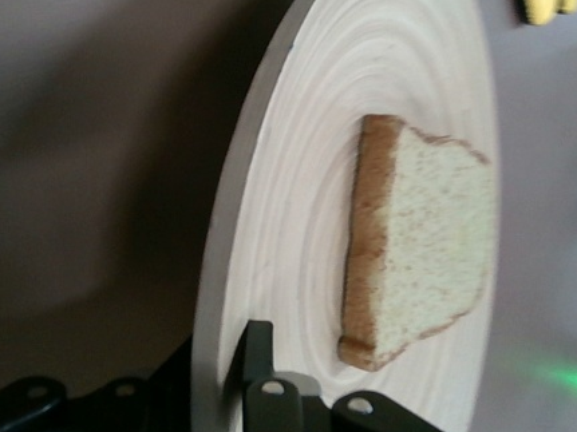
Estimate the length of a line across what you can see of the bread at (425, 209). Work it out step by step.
Actual span ≈ 10.3 cm
Edges: (413, 341), (432, 136)
Apparent span = √((432 - 413)² + (341 - 136)²) = 206 px
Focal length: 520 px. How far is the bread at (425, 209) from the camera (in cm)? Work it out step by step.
Distance from the camera = focal length · actual span / apparent span = 520 · 10.3 / 206 = 26.0 cm
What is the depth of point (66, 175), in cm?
16.2
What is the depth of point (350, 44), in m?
0.202
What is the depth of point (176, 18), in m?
0.189
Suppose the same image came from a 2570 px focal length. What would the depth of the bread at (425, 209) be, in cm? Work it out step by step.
Distance from the camera = focal length · actual span / apparent span = 2570 · 10.3 / 206 = 128.5 cm
